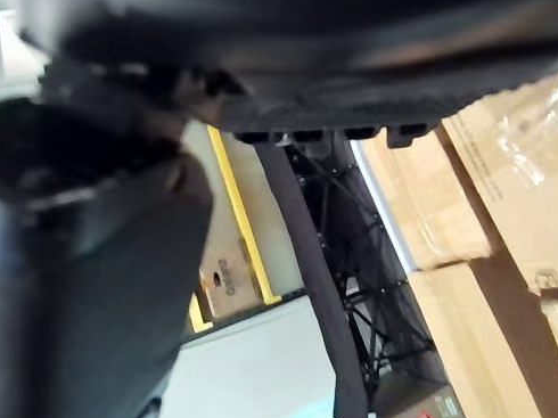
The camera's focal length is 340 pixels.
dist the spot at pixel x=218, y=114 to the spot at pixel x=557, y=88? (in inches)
9.9
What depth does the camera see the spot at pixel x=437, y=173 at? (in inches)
13.4
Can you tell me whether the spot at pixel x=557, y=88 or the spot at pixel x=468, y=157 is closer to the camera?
spot at pixel x=557, y=88
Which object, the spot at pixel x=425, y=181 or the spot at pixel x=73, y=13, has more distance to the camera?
spot at pixel x=425, y=181
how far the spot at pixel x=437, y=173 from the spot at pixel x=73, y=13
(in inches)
13.8
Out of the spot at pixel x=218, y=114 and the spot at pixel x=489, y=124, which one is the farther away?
spot at pixel x=489, y=124
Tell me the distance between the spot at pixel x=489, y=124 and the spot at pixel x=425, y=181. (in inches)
3.9
